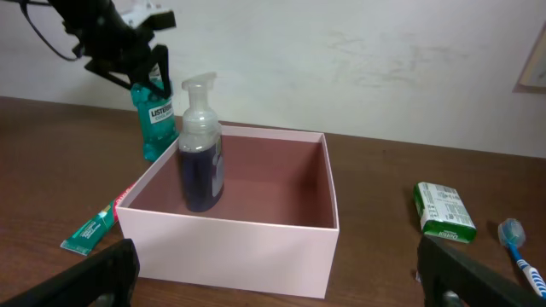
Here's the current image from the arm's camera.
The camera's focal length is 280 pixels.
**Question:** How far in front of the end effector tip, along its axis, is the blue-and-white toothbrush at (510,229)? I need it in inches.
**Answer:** 7.7

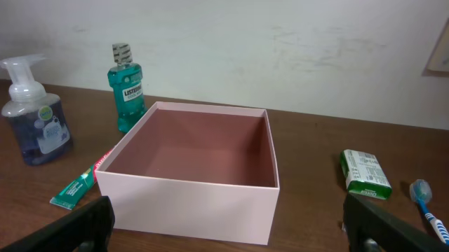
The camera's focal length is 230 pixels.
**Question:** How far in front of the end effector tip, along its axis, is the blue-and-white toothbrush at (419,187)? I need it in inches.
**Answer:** 7.8

